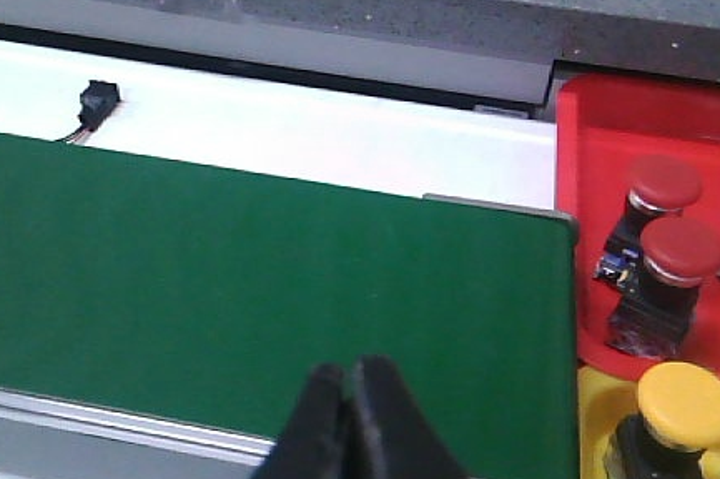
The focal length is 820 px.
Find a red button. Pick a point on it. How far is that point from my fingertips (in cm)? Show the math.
Where the fingertips would meet: at (366, 426), depth ≈ 11.7 cm
Red button: at (662, 180), depth ≈ 42.0 cm
Forward = object depth − fingertip depth = 42.0 − 11.7 = 30.3 cm
Right of the fingertips ≈ 15.9 cm
Down from the fingertips ≈ -4.3 cm
Straight-line distance = √(forward² + right² + down²) = √(30.3² + 15.9² + (-4.3)²) = 34.5 cm
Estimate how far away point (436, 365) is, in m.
0.344
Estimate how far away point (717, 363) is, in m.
0.427
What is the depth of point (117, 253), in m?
0.382
